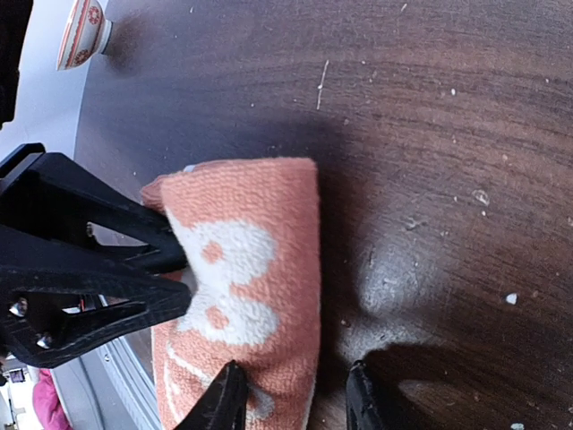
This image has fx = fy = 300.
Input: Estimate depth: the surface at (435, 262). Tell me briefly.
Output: The surface at (435, 262) sits 7.7 cm from the camera.
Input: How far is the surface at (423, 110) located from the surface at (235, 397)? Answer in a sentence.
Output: In the real scene, the surface at (423, 110) and the surface at (235, 397) are separated by 9.8 cm, point to point.
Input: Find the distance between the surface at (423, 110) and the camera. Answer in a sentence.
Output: The z-distance from the camera to the surface at (423, 110) is 7.8 cm.
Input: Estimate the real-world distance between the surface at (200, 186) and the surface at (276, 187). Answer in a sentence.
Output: The actual distance between the surface at (200, 186) and the surface at (276, 187) is close to 2.2 cm.
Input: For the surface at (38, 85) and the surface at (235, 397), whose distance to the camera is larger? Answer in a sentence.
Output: Comparing the surface at (235, 397) and the surface at (38, 85), the more distant object is the surface at (38, 85).
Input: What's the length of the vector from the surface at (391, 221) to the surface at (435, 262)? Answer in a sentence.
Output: Between the surface at (391, 221) and the surface at (435, 262), the distance is 1.8 cm.
